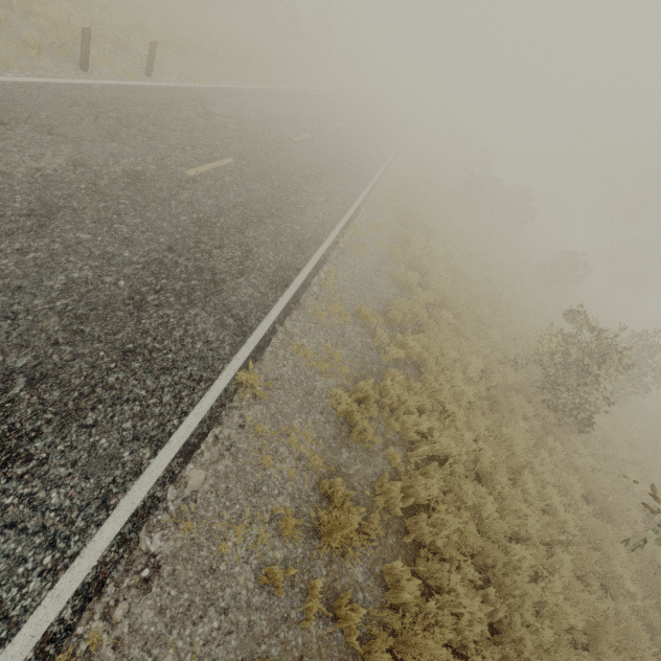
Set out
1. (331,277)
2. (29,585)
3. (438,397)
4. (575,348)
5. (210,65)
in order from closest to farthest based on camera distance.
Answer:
(29,585) → (438,397) → (331,277) → (575,348) → (210,65)

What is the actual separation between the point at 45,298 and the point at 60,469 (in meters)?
2.28

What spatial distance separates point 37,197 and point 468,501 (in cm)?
902

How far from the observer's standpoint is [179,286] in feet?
18.9

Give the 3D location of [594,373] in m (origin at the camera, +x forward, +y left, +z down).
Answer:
(9.89, -7.80, 1.28)

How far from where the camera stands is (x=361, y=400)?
265 inches

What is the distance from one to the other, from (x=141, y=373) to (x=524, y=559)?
707 cm

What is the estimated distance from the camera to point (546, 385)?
11201mm

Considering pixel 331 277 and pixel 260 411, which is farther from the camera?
pixel 331 277

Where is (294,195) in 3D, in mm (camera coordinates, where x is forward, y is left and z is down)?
(10565, 1141, -4280)

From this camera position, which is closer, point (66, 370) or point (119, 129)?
point (66, 370)

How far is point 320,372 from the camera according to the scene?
661cm

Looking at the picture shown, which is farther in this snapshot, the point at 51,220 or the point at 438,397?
the point at 438,397

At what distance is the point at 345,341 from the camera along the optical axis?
7669mm

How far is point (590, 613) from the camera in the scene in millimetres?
5961

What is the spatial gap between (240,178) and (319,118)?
1205 centimetres

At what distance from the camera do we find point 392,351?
752 cm

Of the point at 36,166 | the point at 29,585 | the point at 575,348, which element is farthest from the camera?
the point at 575,348

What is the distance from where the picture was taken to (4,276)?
4287mm

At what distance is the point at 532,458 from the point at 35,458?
9865 millimetres

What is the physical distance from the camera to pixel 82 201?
5743 millimetres

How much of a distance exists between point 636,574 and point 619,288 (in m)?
35.0
